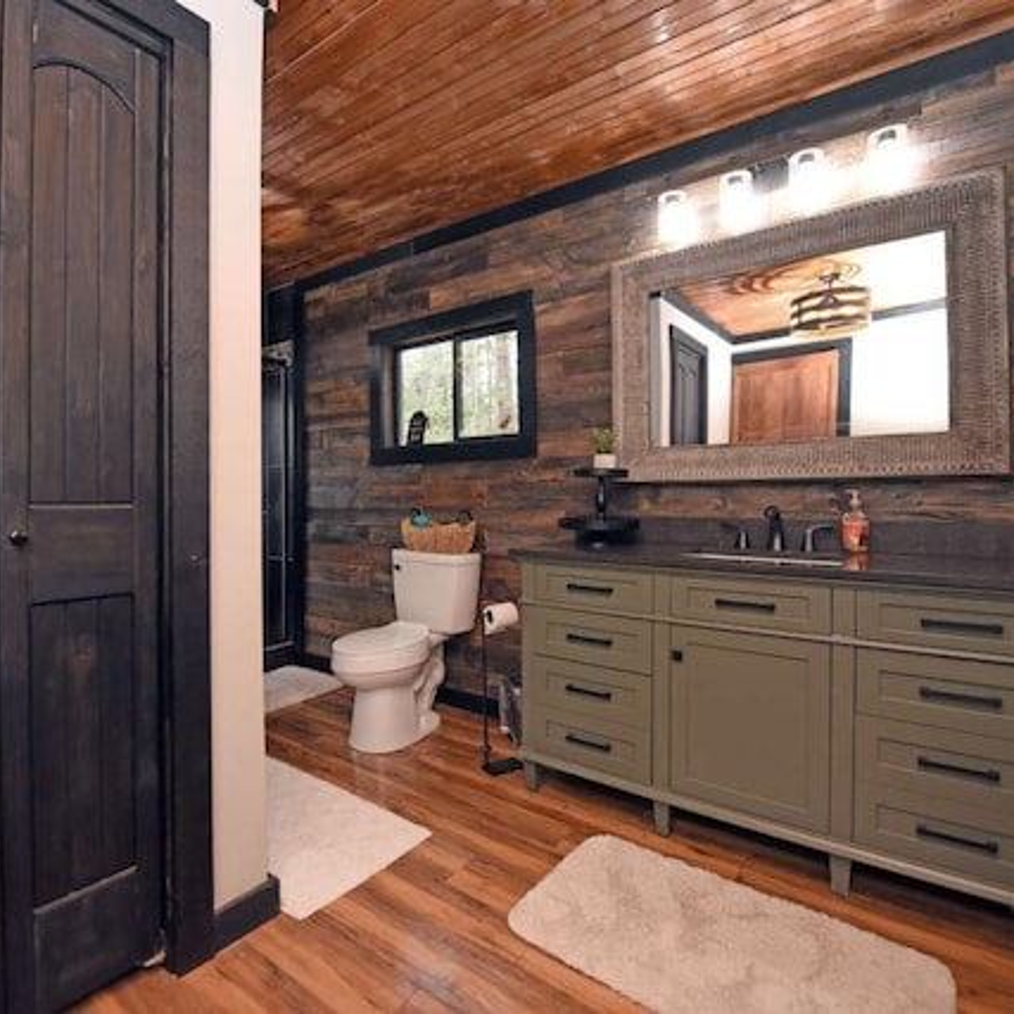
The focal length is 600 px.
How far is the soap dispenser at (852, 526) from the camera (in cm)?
200.2
